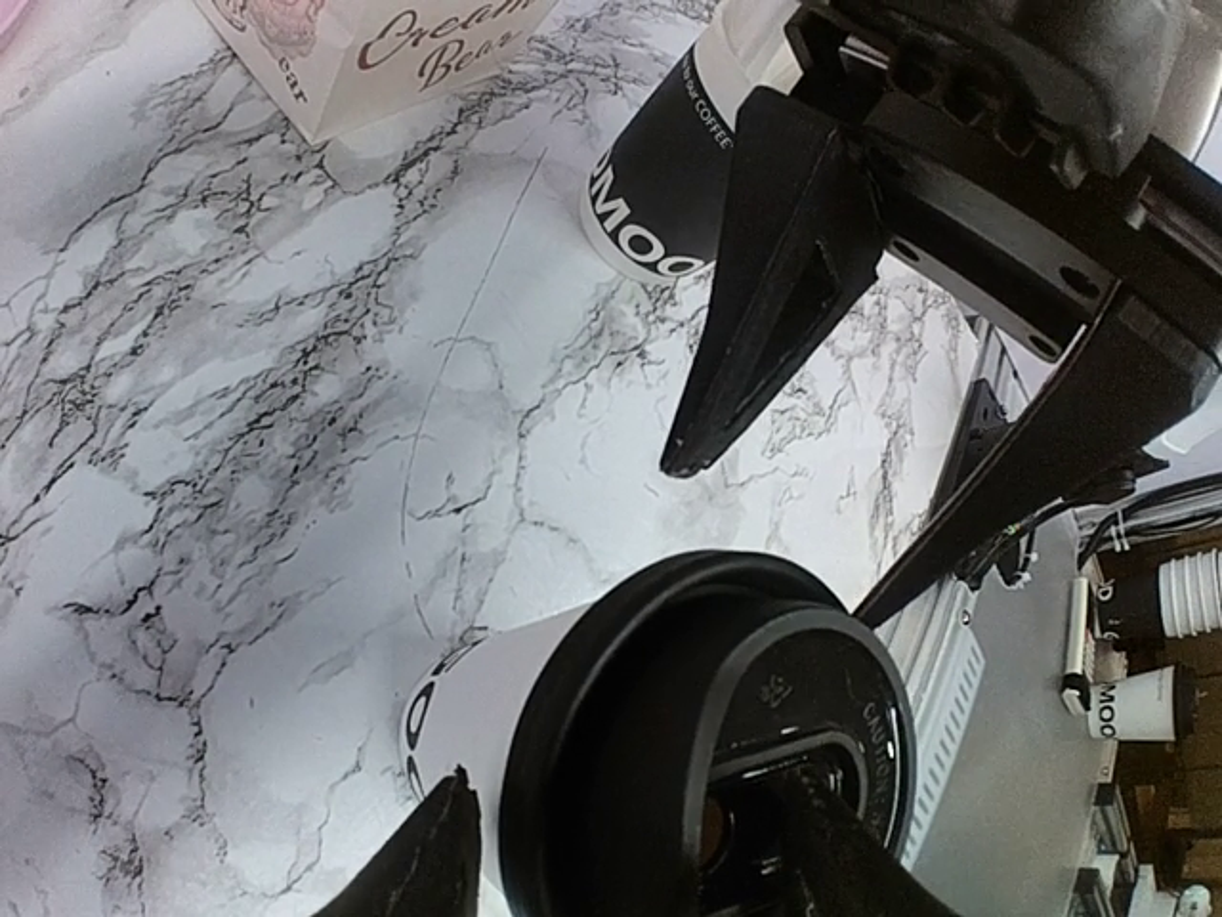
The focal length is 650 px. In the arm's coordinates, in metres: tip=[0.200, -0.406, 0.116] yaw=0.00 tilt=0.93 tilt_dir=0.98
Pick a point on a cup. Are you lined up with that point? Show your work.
Cup: pixel (625, 730)
Where the gripper would land, going straight down: (629, 806)
Gap right in the picture: about -0.008 m
Gap up in the picture: about 0.014 m
Picture right, in the arm's axes = (cos(yaw), sin(yaw)) = (cos(0.00), sin(0.00)) = (1.000, 0.000)
Picture up, in the arm's axes = (-sin(yaw), cos(yaw)) = (0.000, 1.000)
Move = gap right * picture right + gap up * picture up = -0.008 * (1.000, 0.000) + 0.014 * (0.000, 1.000) = (-0.008, 0.014) m
Goal = tip + move = (0.200, -0.406) + (-0.008, 0.014) = (0.192, -0.392) m
Length of the move = sqrt((-0.008)^2 + 0.014^2) = 0.016 m
Lined up (within 0.02 m)? 0.016 < 0.02, so yes
